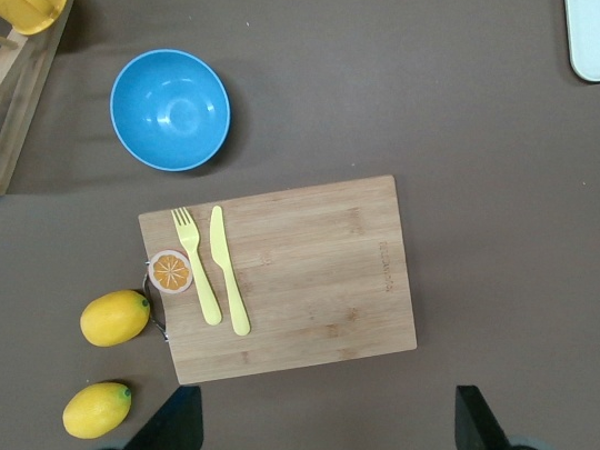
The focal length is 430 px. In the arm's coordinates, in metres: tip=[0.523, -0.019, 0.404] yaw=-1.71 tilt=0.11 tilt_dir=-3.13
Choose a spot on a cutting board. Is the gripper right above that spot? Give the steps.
Cutting board: at (317, 252)
Spot straight below the gripper: (343, 221)
Error right in the picture ≈ -0.035 m
Error up in the picture ≈ -0.039 m
Picture right, in the arm's axes = (cos(yaw), sin(yaw)) = (cos(-1.71), sin(-1.71)) = (-0.139, -0.990)
Picture up, in the arm's axes = (-sin(yaw), cos(yaw)) = (0.990, -0.139)
Move = error right × picture right + error up × picture up = -0.035 × (-0.139, -0.990) + (-0.039) × (0.990, -0.139) = (-0.034, 0.040) m
Goal = tip + move = (0.523, -0.019) + (-0.034, 0.040) = (0.489, 0.021) m
Length of the move = √((-0.034)² + 0.040²) = 0.052 m
Lined up (within 0.02 m)? 0.052 ≥ 0.02, so no
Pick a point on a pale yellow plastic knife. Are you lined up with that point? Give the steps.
Pale yellow plastic knife: at (218, 241)
Spot straight below the gripper: (343, 221)
Error right in the picture ≈ -0.161 m
Error up in the picture ≈ -0.020 m
Picture right, in the arm's axes = (cos(yaw), sin(yaw)) = (cos(-1.71), sin(-1.71)) = (-0.139, -0.990)
Picture up, in the arm's axes = (-sin(yaw), cos(yaw)) = (0.990, -0.139)
Move = error right × picture right + error up × picture up = -0.161 × (-0.139, -0.990) + (-0.020) × (0.990, -0.139) = (0.003, 0.162) m
Goal = tip + move = (0.523, -0.019) + (0.003, 0.162) = (0.526, 0.143) m
Length of the move = √(0.003² + 0.162²) = 0.162 m
Lined up (within 0.02 m)? 0.162 ≥ 0.02, so no
